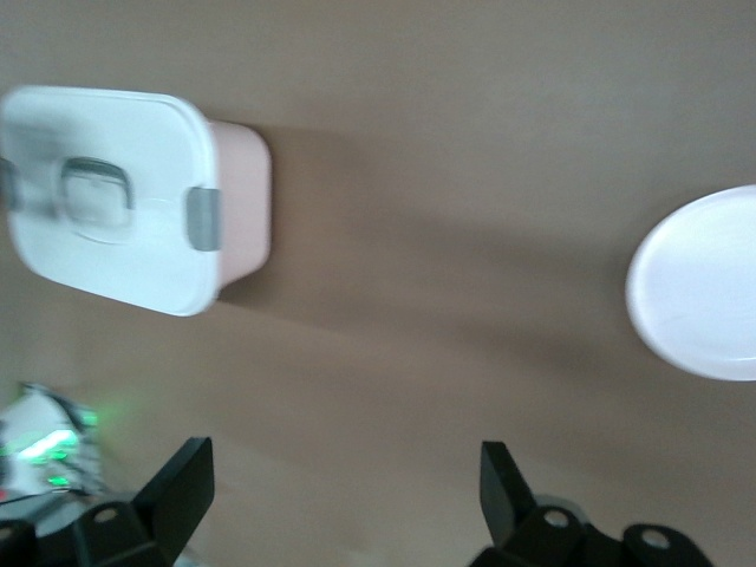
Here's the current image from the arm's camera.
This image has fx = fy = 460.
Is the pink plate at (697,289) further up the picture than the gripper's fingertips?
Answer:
yes
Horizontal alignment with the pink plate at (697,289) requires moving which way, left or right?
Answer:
right
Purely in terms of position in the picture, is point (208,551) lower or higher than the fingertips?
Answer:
lower
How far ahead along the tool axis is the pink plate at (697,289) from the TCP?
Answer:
about 11.0 in
